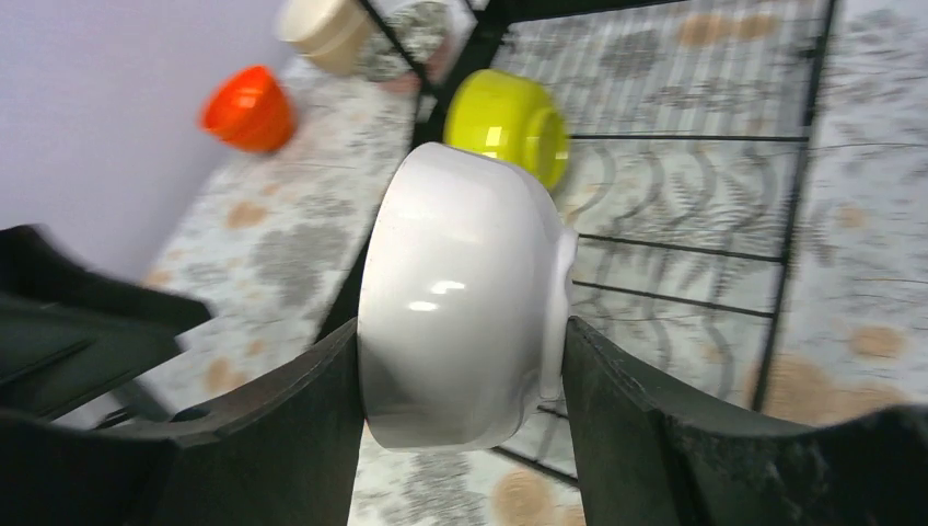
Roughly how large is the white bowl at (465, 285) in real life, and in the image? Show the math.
True span ≈ 8.6 cm
Opposite edges: (447, 448), (482, 156)
Span in pixels = sqrt((482 - 447)^2 + (448 - 156)^2) = 294 px
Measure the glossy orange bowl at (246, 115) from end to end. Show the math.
True span ≈ 10.7 cm
Opposite edges: (222, 85), (281, 145)
Span in pixels = sqrt((281 - 222)^2 + (145 - 85)^2) = 84 px
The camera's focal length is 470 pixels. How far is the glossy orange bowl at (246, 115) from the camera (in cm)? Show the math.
Depth = focal length * true span / span in pixels = 470 * 10.7 / 84 = 59.9 cm
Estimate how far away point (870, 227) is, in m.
0.29
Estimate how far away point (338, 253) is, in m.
0.49
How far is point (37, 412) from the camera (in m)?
0.20
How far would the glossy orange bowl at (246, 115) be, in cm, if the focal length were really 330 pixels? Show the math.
Depth = focal length * true span / span in pixels = 330 * 10.7 / 84 = 42.0 cm
